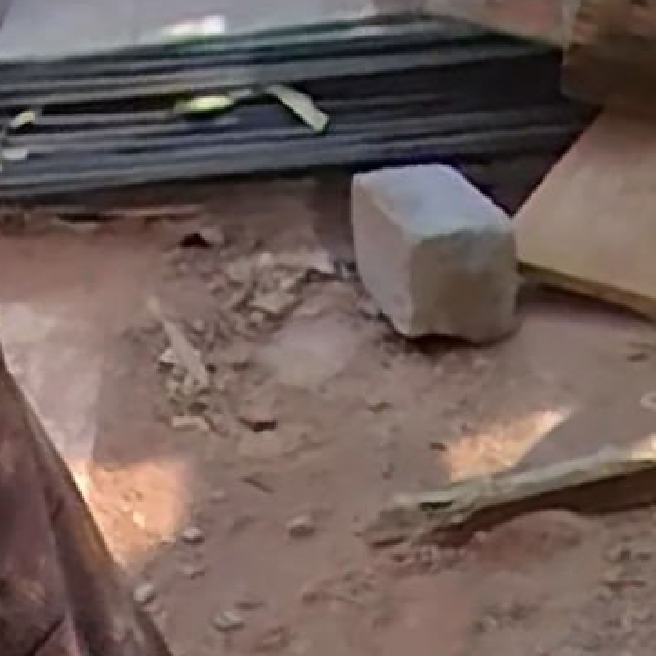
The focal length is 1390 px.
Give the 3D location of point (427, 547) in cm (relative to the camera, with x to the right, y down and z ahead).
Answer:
(6.5, 14.3, 89.4)

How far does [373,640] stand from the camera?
835 mm

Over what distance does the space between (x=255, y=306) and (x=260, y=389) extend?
0.120m

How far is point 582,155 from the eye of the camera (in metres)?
1.206

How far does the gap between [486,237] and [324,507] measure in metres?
0.265

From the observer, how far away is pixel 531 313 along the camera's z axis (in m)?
1.184

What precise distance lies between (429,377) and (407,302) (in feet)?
0.208

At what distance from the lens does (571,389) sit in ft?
3.527

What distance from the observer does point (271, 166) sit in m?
1.363

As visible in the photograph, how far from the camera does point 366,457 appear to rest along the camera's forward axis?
100.3 cm

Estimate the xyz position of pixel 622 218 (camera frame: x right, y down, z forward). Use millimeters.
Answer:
(249, -92, 1180)

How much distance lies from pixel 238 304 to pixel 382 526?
33.1 centimetres

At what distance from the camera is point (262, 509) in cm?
98.3

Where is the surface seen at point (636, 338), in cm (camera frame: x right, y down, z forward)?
(24.9, 0.9, 111.7)

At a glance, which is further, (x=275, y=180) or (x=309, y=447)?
(x=275, y=180)

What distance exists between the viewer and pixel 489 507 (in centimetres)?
89.1

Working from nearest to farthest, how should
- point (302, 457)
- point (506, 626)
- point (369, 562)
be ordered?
point (506, 626) → point (369, 562) → point (302, 457)

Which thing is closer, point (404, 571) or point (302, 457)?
point (404, 571)

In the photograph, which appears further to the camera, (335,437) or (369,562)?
(335,437)

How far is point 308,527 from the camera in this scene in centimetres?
97.9

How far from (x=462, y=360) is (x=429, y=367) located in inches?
1.07

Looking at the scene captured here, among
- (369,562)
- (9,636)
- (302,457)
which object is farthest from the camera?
(302,457)

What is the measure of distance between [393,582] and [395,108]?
2.243 feet
